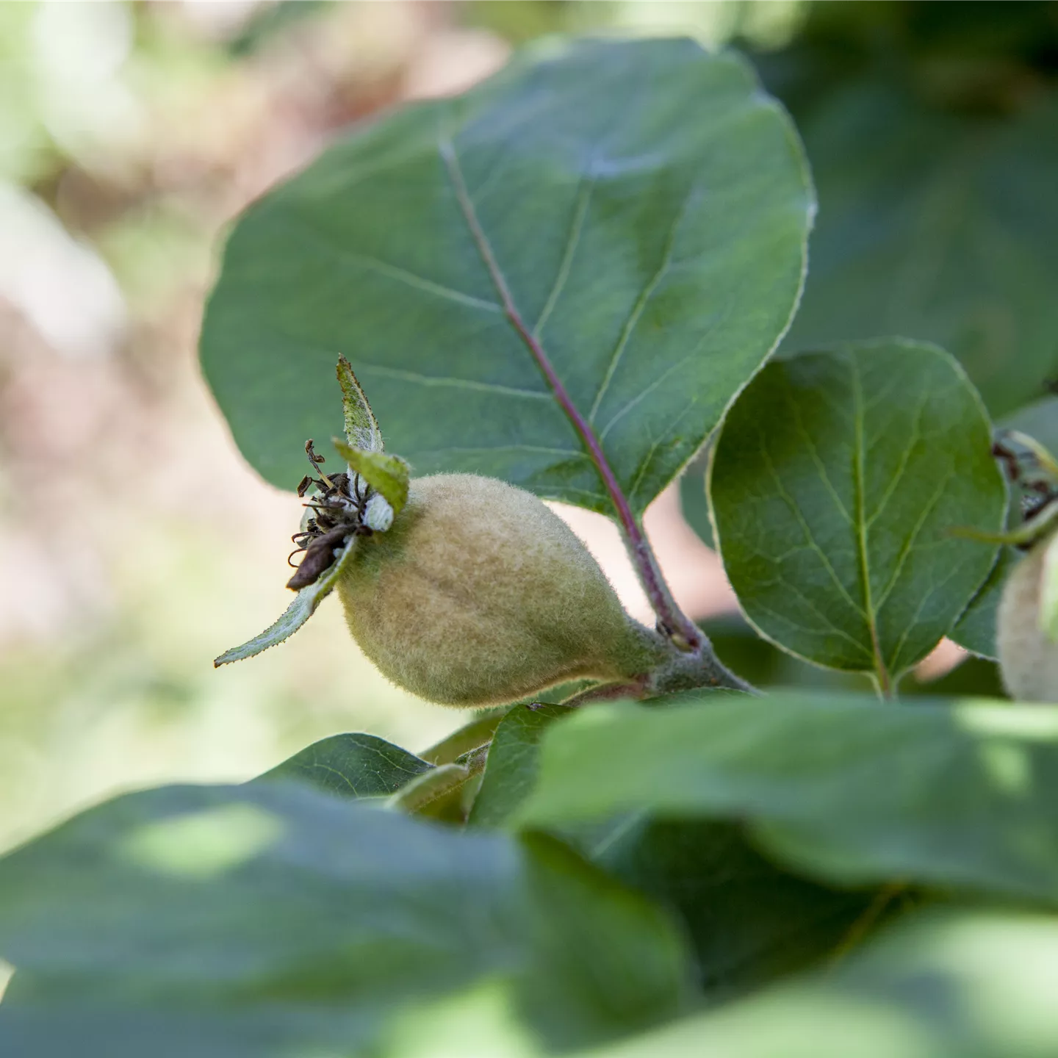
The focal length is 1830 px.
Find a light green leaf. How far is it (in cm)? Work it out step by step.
Location: (524, 272)
Edge pixels: (206, 369), (807, 187)
Size in pixels = √((807 - 206)² + (369 - 187)²) = 628 px
Actual size ≈ 6.8 cm
Depth = focal length · actual size / size in pixels = 1830 · 6.8 / 628 = 19.8 cm
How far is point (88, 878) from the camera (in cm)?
13.0
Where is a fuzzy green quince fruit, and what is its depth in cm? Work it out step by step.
Location: (487, 598)
Edge pixels: (350, 560), (665, 649)
Size in pixels = √((665 - 350)² + (649 - 560)²) = 327 px
Actual size ≈ 3.0 cm
Depth = focal length · actual size / size in pixels = 1830 · 3.0 / 327 = 16.8 cm
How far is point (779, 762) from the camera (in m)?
0.12
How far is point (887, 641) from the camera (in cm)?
17.8
